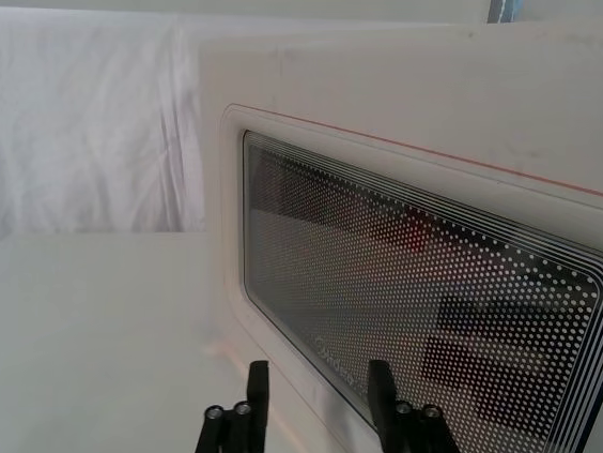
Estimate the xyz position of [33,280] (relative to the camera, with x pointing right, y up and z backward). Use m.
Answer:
(-0.310, -0.062, -0.481)

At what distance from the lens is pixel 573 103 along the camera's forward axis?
0.360 feet

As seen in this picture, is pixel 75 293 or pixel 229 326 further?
pixel 75 293

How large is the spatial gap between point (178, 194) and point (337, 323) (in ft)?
1.639

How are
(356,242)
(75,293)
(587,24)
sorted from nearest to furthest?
(587,24)
(356,242)
(75,293)

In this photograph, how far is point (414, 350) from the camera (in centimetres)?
18.6

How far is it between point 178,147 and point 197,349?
1.196 feet

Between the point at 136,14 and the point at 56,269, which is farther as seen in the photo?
the point at 136,14

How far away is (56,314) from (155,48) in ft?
1.272

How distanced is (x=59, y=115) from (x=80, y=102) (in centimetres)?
3.7

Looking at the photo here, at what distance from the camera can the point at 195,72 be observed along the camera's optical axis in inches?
24.29

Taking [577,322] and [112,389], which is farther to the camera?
[112,389]

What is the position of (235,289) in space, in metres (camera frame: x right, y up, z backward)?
(-0.052, -0.050, -0.336)

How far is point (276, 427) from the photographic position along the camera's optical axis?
0.992 ft

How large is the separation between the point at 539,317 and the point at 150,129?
1.997ft

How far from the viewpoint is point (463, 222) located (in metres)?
0.162

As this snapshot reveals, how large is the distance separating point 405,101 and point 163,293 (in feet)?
1.268

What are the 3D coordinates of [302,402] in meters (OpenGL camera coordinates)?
(0.000, -0.115, -0.275)

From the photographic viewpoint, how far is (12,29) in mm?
572

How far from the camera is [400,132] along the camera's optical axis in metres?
0.161

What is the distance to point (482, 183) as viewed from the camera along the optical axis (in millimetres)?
136

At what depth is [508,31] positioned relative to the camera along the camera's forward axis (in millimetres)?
122

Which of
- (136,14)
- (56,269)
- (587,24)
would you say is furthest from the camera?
(136,14)
